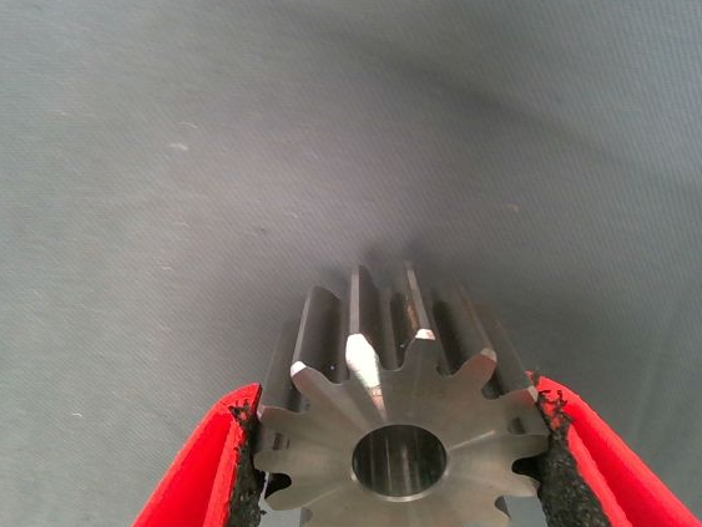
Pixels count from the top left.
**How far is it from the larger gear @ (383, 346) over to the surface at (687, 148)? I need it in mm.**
That's roughly 90 millimeters.

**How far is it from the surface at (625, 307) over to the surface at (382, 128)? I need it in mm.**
That's roughly 81 millimeters.

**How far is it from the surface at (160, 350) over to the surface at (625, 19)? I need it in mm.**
That's roughly 130 millimeters.

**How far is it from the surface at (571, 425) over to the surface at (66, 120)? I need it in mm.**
That's roughly 109 millimeters.

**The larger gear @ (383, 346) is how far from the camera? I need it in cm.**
It's about 7.6 centimeters away.

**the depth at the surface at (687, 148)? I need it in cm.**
About 11.1 centimeters.

